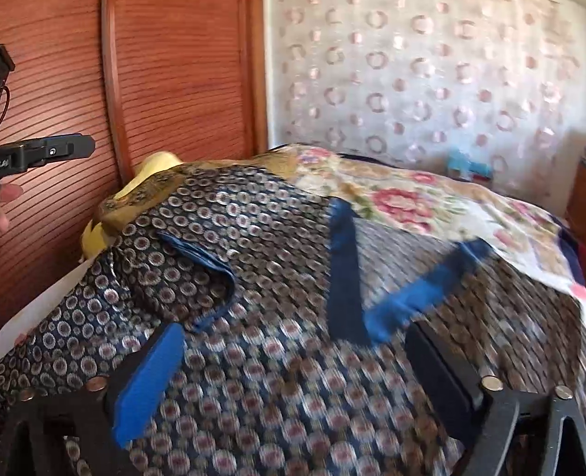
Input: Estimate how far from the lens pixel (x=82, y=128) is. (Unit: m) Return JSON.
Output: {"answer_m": 0.65}
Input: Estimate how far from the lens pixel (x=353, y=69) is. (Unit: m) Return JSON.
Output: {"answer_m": 1.79}
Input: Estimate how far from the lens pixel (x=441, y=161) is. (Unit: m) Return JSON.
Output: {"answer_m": 1.77}
